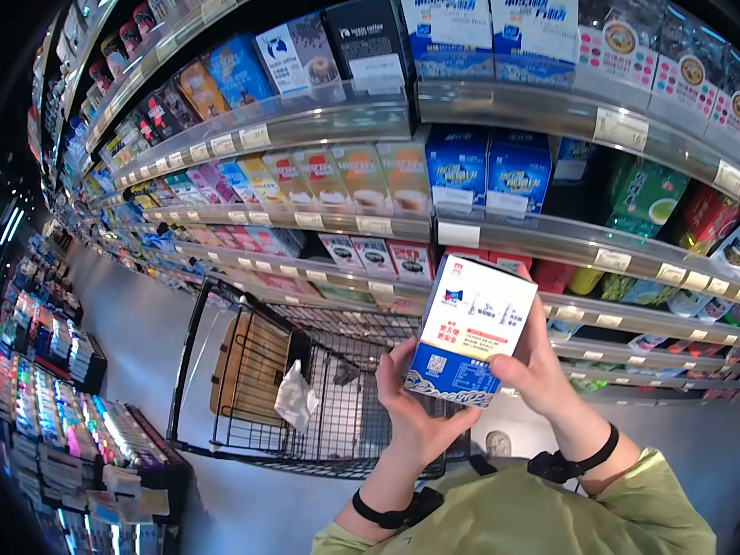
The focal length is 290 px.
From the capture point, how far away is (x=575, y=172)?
363 mm

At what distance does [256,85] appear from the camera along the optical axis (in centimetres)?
31.4

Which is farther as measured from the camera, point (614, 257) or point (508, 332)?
point (614, 257)

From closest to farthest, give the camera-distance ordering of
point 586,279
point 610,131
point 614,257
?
1. point 610,131
2. point 614,257
3. point 586,279

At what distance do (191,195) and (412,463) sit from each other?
2.679ft

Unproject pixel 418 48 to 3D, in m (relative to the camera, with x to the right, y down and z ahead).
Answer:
(0.041, -0.231, 0.215)

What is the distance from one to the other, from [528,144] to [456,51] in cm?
16.2

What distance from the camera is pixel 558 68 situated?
170mm

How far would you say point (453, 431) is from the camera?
0.24 meters

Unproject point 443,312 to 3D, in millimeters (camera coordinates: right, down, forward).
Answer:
(58, 27, 220)

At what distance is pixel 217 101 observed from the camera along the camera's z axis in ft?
1.16

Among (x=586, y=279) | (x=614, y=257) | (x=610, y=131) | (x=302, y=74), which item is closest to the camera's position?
(x=610, y=131)

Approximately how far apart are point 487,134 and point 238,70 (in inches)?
14.33

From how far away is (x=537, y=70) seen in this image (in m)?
0.18

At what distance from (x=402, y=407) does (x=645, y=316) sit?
0.69 meters

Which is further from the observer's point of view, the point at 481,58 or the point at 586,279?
the point at 586,279

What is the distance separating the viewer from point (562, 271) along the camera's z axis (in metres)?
0.43

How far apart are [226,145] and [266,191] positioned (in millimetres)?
140

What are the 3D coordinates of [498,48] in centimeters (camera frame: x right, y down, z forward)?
(11.4, -22.1, 18.4)

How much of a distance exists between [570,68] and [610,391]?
1.50 meters

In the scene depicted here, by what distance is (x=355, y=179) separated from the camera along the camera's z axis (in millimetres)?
438

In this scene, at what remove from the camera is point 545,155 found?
0.934ft
